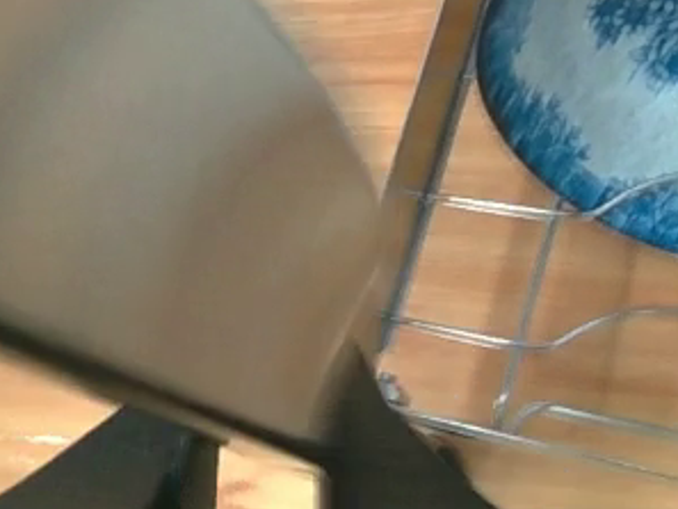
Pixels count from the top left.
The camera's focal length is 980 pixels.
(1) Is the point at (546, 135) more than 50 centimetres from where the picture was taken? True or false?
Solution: false
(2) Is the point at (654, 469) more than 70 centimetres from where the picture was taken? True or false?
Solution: false
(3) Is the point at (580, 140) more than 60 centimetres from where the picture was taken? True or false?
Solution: false
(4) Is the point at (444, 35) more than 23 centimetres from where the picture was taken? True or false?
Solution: true
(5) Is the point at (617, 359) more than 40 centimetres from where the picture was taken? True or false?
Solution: false
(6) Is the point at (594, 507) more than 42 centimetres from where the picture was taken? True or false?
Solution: false
